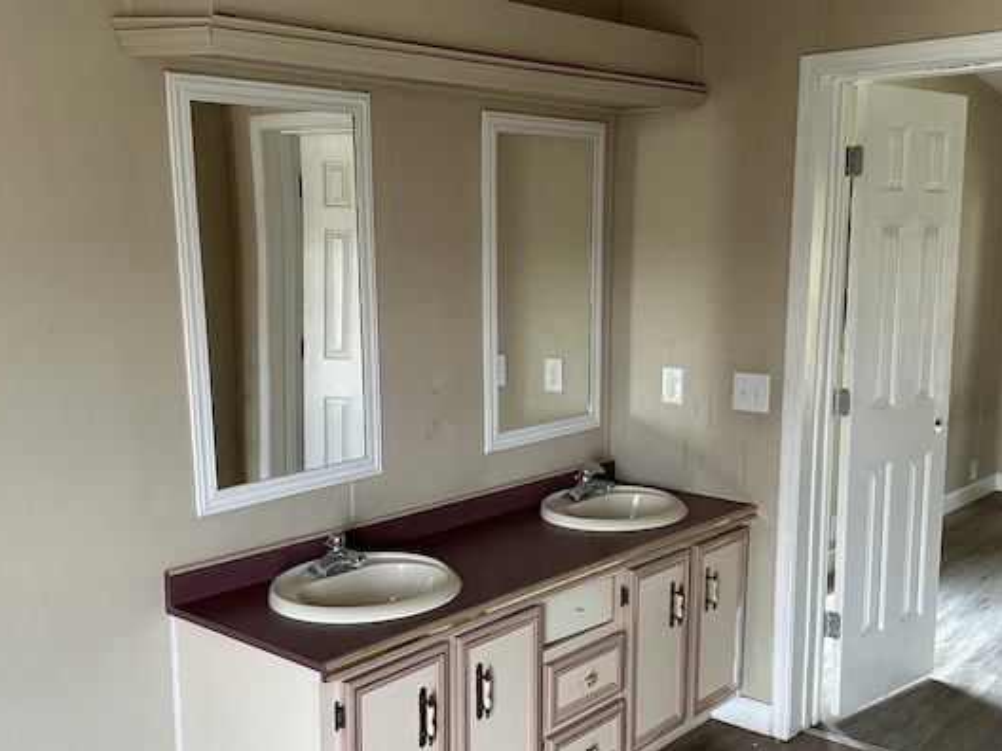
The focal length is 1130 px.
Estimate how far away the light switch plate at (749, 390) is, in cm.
335.9
